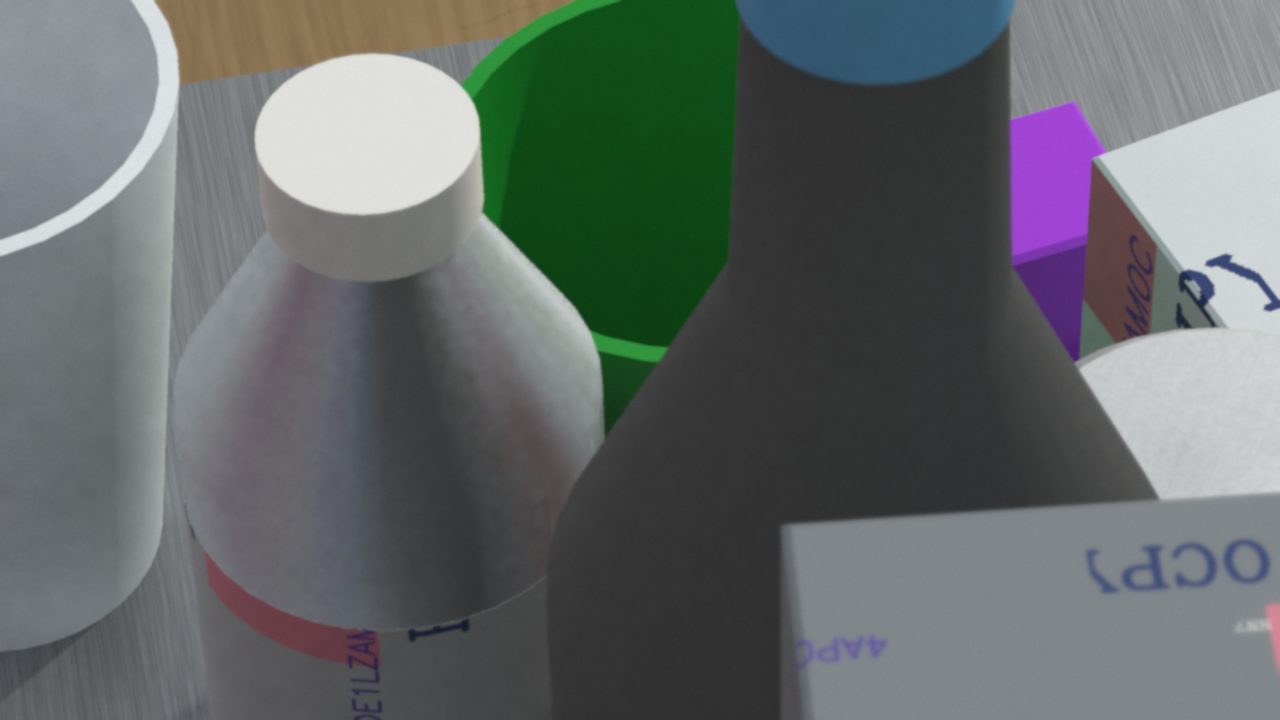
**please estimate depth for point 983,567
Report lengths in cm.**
49.4 centimetres

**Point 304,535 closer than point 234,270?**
Yep

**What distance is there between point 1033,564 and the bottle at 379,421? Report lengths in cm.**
24.6 centimetres

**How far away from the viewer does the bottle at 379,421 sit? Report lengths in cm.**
73.0 centimetres

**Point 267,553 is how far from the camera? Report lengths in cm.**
74.4 centimetres

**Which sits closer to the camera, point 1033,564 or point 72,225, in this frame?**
Point 1033,564

